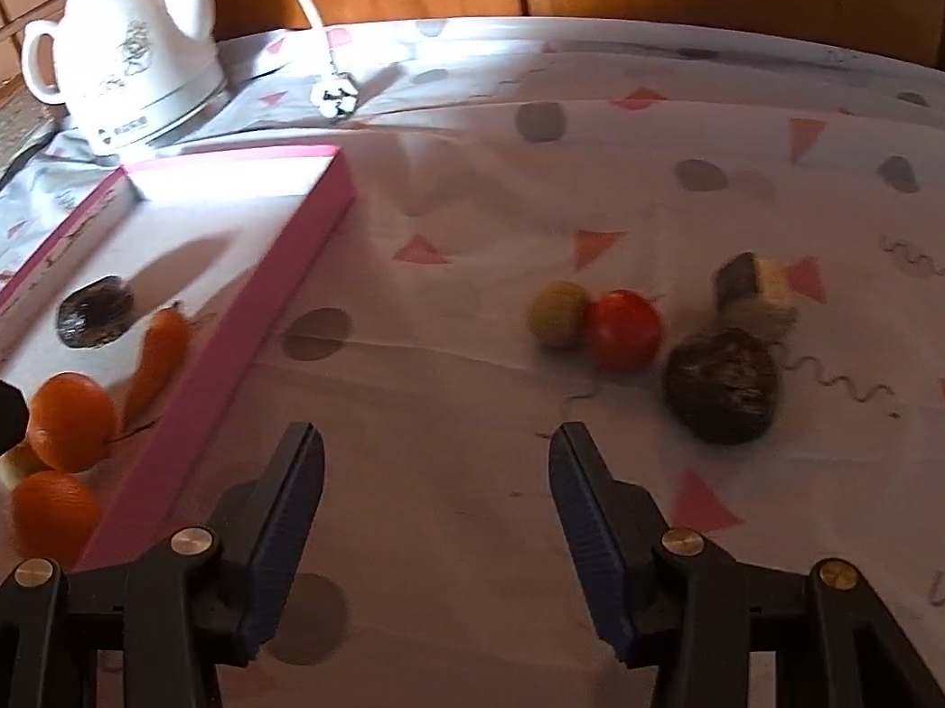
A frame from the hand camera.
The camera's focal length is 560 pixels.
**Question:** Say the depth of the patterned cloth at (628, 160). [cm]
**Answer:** 29.3 cm

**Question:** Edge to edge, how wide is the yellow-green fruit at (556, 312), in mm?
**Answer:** 21 mm

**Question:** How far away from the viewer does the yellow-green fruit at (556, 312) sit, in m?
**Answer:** 0.201 m

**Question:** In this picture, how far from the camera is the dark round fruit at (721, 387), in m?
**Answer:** 0.164 m

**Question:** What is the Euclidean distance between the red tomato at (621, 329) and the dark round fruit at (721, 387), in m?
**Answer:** 0.043 m

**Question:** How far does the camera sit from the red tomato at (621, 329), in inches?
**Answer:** 7.5 in

